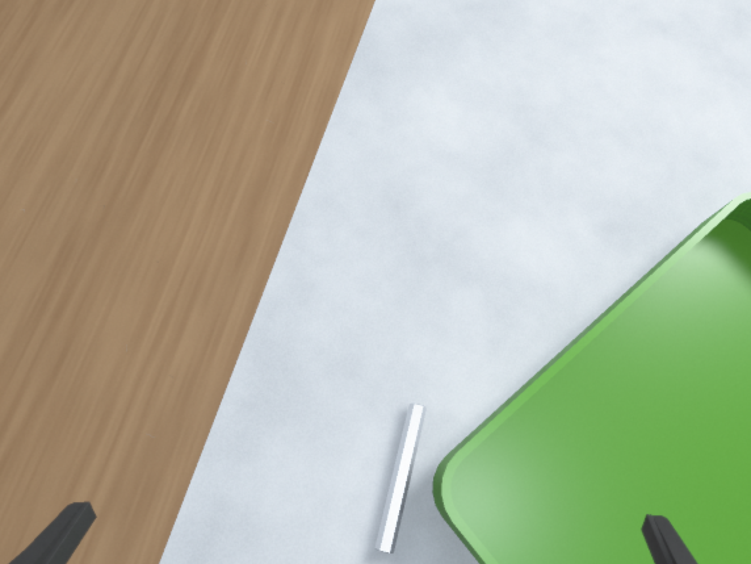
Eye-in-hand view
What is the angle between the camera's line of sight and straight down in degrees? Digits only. 21
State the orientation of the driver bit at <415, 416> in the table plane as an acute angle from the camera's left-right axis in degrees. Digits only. 75
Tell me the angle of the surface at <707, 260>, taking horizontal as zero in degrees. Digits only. 0
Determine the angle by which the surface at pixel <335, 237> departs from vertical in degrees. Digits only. 90
